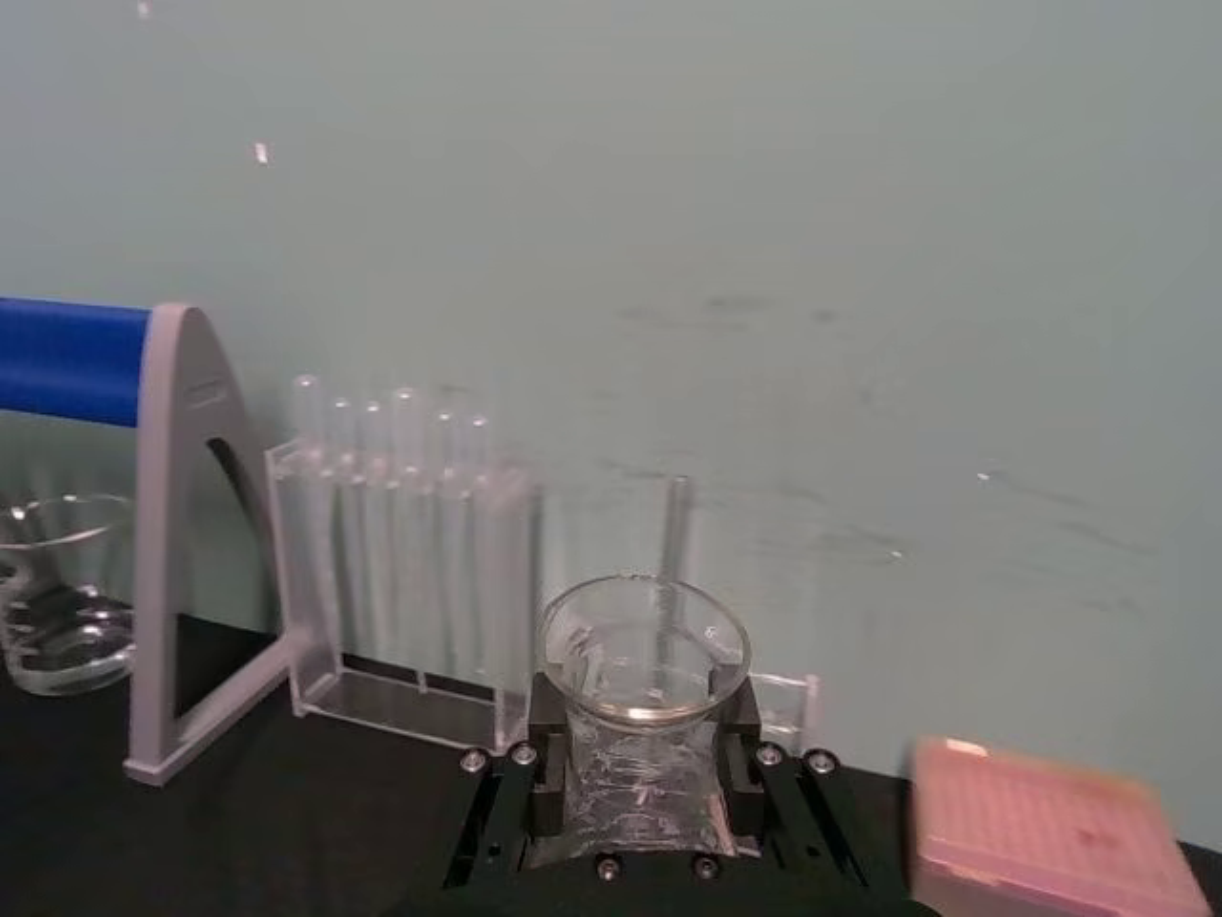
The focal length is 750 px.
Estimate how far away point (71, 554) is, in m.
0.48
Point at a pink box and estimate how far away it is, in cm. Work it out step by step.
Position in the image: (1020, 835)
Edge pixels: (913, 828), (1169, 828)
Size in the image = 1169 − 913 = 256 px
Physical size ≈ 12.3 cm
Depth = focal length × physical size / size in the image = 750 × 12.3 / 256 = 36.0 cm
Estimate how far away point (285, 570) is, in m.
0.47
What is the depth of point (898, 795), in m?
0.45
